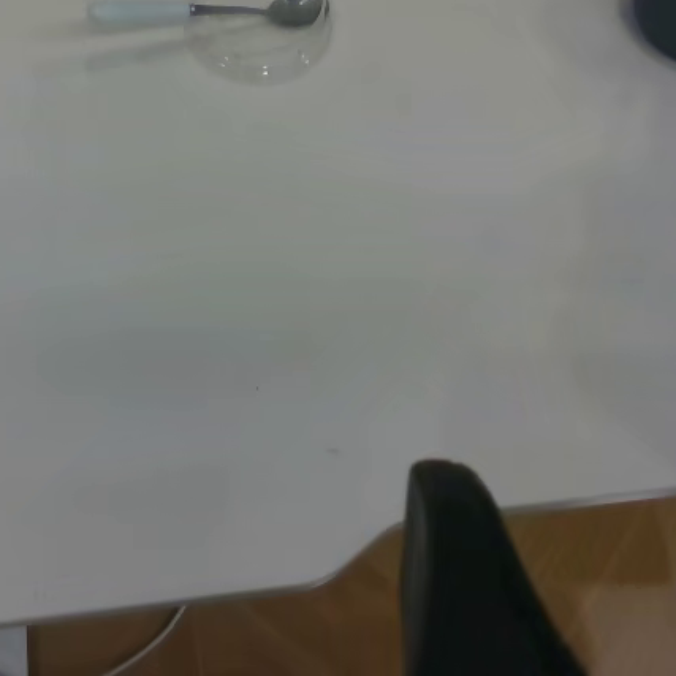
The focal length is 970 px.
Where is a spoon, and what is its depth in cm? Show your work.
Location: (295, 10)
Edges: (91, 19), (322, 7)
Size in pixels = sqrt((322 - 91)**2 + (19 - 7)**2) = 231 px
Actual size ~ 13.9 cm
Distance from the camera = focal length * actual size / size in pixels = 970 * 13.9 / 231 = 58.4 cm
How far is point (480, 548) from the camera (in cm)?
10.0
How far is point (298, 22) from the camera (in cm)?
58.2
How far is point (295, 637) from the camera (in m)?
1.281
